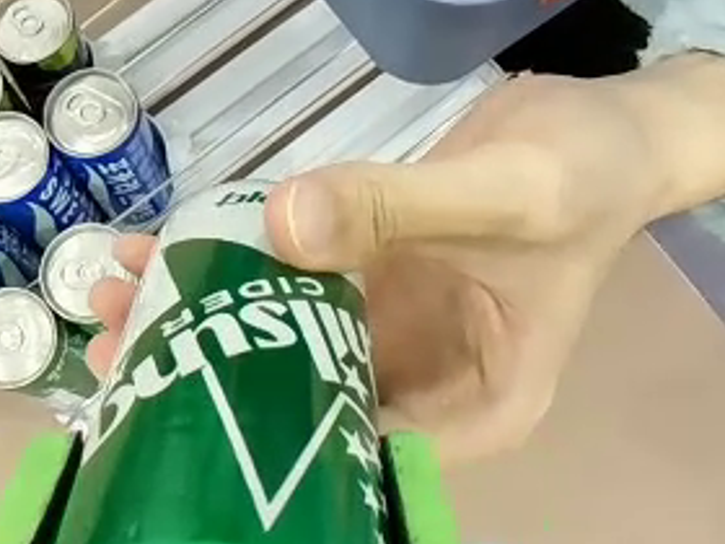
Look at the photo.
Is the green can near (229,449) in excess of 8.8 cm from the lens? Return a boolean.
True

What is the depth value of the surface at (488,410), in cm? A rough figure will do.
About 25 cm.

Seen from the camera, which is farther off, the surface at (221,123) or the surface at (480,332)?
The surface at (221,123).

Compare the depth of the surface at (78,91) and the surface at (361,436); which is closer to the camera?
The surface at (361,436).

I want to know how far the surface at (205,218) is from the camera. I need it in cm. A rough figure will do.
About 18 cm.

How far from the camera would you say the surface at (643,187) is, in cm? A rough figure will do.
About 23 cm.

